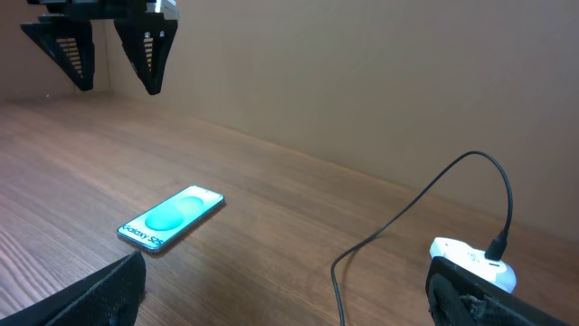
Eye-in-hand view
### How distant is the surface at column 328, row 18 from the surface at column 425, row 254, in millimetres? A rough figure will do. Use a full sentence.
Taking depth into account, the surface at column 425, row 254 and the surface at column 328, row 18 are 451 millimeters apart.

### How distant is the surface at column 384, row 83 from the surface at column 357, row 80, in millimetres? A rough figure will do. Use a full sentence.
Taking depth into account, the surface at column 357, row 80 and the surface at column 384, row 83 are 51 millimeters apart.

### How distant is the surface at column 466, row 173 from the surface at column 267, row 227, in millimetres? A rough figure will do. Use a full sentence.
Taking depth into account, the surface at column 267, row 227 and the surface at column 466, row 173 are 383 millimeters apart.

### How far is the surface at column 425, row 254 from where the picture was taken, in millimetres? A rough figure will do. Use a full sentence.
The camera depth at the surface at column 425, row 254 is 406 millimeters.

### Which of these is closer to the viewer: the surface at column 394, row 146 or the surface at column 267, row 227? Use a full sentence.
Of the surface at column 394, row 146 and the surface at column 267, row 227, the lower depth value goes to the surface at column 267, row 227.

